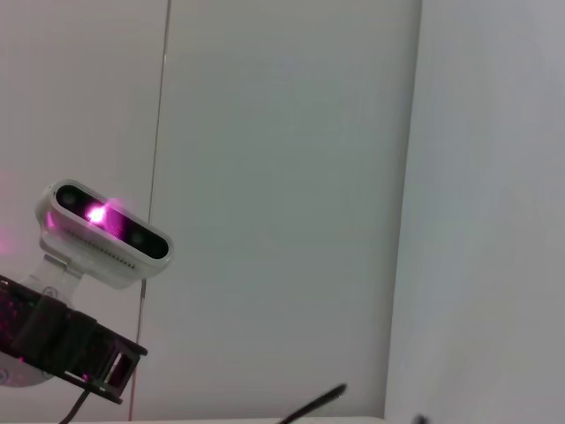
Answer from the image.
In camera coordinates, the surface at (189, 316) has a depth of 30.6in.
The depth of the surface at (543, 172) is 22.2in.
Seen from the camera, the surface at (432, 356) lies at a depth of 29.7in.
As far as I can tell, the surface at (459, 281) is 27.7in from the camera.
